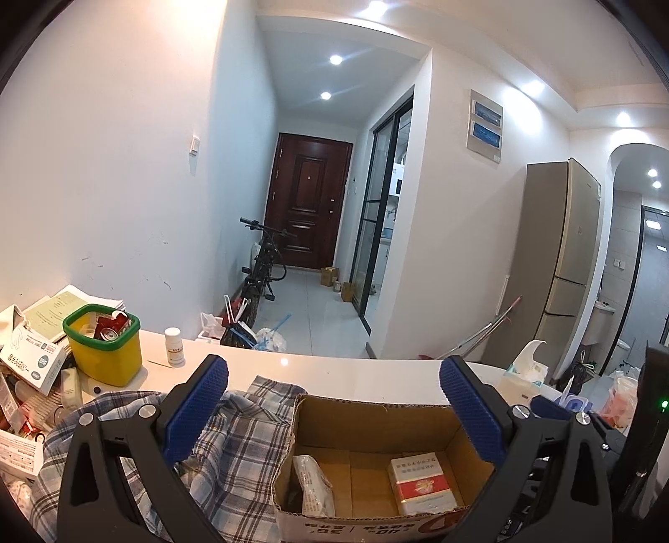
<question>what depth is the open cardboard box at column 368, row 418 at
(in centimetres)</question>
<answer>Along the camera's viewing axis, the open cardboard box at column 368, row 418 is 24.1 cm out.</answer>
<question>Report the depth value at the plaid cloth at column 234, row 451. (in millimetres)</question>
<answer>The plaid cloth at column 234, row 451 appears at a camera distance of 241 mm.</answer>
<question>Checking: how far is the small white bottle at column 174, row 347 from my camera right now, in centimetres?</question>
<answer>From where the picture was taken, the small white bottle at column 174, row 347 is about 36.4 cm away.</answer>
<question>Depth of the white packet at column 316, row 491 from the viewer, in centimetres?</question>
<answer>From where the picture was taken, the white packet at column 316, row 491 is about 16.3 cm away.</answer>
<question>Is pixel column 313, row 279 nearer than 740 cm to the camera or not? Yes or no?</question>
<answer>Yes.</answer>
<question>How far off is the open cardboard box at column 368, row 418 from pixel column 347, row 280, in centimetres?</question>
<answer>A string stretched from pixel column 347, row 280 to the open cardboard box at column 368, row 418 would measure 312.3 cm.</answer>
